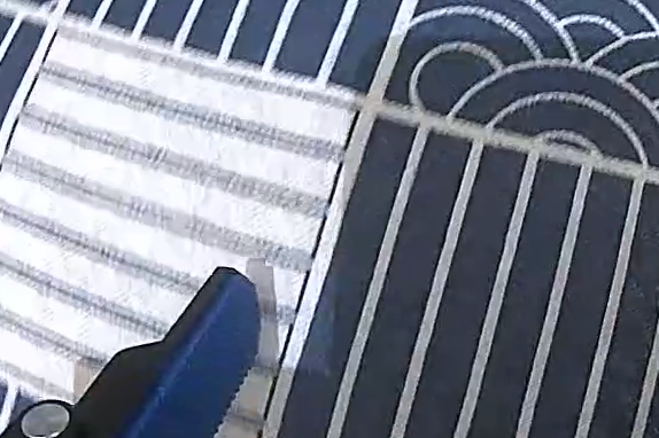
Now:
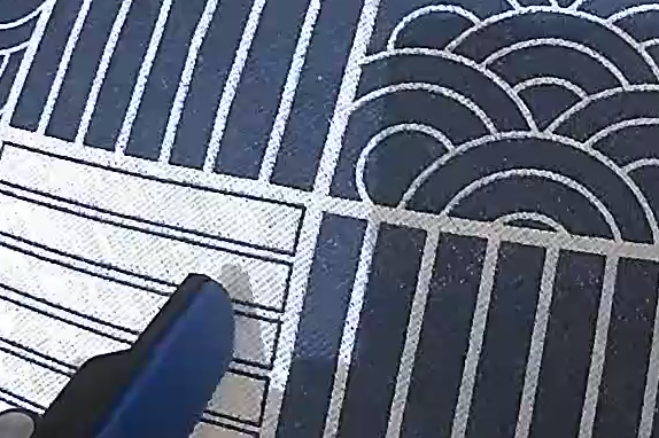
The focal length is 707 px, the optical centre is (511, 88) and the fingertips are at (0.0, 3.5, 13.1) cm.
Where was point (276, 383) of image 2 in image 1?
[316, 272]
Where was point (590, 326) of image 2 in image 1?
[615, 241]
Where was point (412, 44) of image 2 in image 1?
out of view
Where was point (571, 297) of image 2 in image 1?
[600, 212]
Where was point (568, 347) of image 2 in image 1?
[595, 259]
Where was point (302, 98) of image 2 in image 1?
[364, 11]
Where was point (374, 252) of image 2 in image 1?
[422, 156]
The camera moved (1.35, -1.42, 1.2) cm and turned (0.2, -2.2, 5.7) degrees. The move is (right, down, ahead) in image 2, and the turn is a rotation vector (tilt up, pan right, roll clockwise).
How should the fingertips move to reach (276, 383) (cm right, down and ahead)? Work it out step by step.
In image 1: (316, 272)
Lens distortion: too large to triangulate
Depth by eye ≈ 10.9 cm
Right of the camera ≈ -4.0 cm
Down from the camera ≈ 5.1 cm
From the fingertips = (right, down, depth) − fingertips = (-4.0, 5.1, 10.9) − (0.0, 3.5, 13.1) = (-4.0, 1.6, -2.2) cm
Between the fingers? maybe
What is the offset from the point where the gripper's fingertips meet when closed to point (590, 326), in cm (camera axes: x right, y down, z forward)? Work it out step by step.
In image 1: (615, 241)
Lens distortion: small
Corrected for the turn = (615, 241) rotated by (-0.2, 2.2, -5.7) degrees = (658, 232)
Shift in y = 232 − 326 = -94 px
Pixels from centre = 232 − 88 = 144 px
Depth = (focal length × move down − pixels from centre × move ahead) / shift = (707 × (-1.42) − 144 × 1.2) / (-94) = (-1003.94 − 172.8) / (-94) = -1176.74 / (-94) = 12.5 cm
Right of the camera ≈ 1.4 cm
Down from the camera ≈ 4.4 cm
From the fingertips = (right, down, depth) − fingertips = (1.4, 4.4, 12.5) − (0.0, 3.5, 13.1) = (1.4, 0.9, -0.6) cm
Between the fingers? yes
